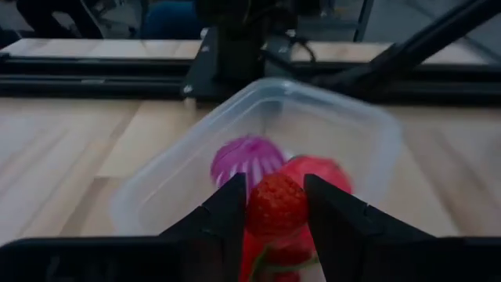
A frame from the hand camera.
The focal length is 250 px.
The real width of the red strawberry near 277,206 is roughly 2.5 cm.
As far as I can tell, the red strawberry near 277,206 is 9.2 cm from the camera.
